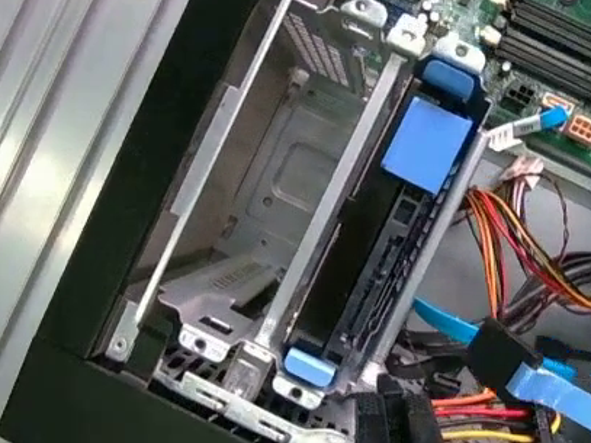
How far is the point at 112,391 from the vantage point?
7.44 inches

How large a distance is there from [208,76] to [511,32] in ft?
0.672

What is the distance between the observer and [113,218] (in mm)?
186

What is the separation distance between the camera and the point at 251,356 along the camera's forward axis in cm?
20.1

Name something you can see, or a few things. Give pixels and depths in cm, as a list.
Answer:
- disk (394, 236): 19.3 cm
- ribbed table (25, 132): 37.9 cm

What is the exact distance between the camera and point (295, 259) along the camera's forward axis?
0.198 metres

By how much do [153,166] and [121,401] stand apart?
2.94 inches

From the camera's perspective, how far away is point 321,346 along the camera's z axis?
0.199 meters

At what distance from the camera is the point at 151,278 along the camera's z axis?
191 millimetres

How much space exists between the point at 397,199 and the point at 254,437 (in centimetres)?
8.9

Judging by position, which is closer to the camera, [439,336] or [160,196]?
[160,196]

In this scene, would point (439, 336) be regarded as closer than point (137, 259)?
No

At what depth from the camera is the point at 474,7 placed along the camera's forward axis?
12.41 inches

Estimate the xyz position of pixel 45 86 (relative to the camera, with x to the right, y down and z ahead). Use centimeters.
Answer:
(-15.7, -8.6, 37.6)

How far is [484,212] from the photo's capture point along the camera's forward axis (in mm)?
279

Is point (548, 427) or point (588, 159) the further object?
point (588, 159)

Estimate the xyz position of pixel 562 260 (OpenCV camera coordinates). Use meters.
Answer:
(0.137, 0.020, 0.283)

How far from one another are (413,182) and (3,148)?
299mm
